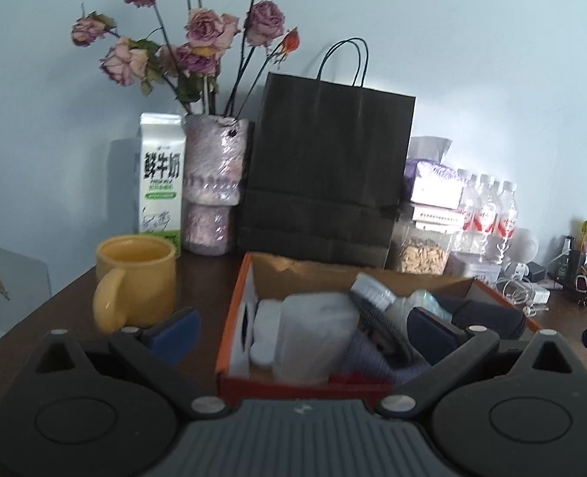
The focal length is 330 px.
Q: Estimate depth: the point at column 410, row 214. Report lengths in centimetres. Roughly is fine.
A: 50 cm, roughly.
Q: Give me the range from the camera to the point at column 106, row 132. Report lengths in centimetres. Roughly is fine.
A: 61 cm or so.
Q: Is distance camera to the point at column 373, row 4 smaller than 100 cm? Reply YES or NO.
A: YES
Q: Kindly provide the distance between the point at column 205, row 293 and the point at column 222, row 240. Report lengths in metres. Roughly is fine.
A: I'd say 0.16 m.
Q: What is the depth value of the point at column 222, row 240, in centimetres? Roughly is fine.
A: Close to 57 cm.
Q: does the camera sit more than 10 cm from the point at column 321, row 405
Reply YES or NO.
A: NO
